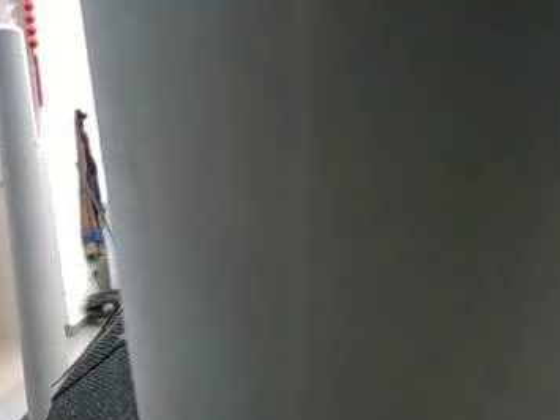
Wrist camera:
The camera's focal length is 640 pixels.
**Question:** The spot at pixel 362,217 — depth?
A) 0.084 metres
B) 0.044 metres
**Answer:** B

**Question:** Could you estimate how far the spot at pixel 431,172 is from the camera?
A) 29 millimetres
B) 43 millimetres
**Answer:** B

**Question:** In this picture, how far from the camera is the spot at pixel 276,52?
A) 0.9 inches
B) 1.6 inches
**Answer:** B

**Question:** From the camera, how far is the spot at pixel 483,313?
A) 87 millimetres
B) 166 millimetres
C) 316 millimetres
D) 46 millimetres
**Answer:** D

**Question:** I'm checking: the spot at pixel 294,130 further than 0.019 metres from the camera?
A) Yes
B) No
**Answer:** A

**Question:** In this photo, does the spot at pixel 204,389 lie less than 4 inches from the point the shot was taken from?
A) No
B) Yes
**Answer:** B

